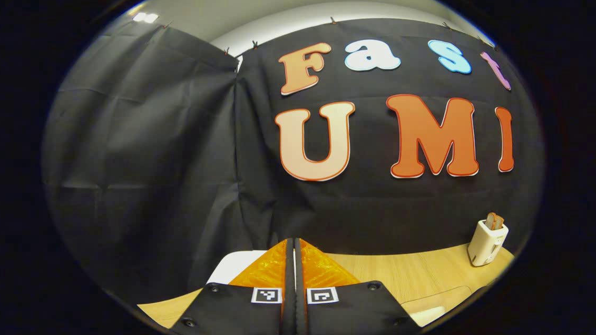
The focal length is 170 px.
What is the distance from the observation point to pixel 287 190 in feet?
2.438

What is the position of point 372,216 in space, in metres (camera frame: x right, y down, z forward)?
(0.276, 0.207, 0.558)

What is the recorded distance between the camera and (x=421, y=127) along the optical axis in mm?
434

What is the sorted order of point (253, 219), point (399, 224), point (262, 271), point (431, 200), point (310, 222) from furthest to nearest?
point (253, 219), point (310, 222), point (399, 224), point (431, 200), point (262, 271)

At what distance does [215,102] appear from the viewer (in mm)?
823

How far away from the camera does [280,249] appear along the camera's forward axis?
125 mm

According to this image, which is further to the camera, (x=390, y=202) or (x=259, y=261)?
(x=390, y=202)

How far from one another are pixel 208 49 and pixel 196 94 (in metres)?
0.465

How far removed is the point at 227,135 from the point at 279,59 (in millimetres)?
597

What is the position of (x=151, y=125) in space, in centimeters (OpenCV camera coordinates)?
(-60.4, -19.6, 48.0)

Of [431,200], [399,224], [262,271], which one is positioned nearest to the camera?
[262,271]

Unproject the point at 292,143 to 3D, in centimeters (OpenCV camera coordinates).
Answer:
(-2.5, -11.9, 71.5)

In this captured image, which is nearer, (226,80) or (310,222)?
(310,222)

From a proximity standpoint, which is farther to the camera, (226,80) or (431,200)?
(226,80)

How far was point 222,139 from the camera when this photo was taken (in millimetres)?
855

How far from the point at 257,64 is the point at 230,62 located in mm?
273

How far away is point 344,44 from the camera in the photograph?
0.577 m

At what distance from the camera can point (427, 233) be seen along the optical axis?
1.527 feet

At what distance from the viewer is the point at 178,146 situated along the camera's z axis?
0.612 meters

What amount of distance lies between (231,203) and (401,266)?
2.852 ft

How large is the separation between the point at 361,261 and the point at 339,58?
1021 millimetres

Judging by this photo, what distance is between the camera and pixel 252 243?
0.844 m

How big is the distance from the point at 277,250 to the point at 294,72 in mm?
868
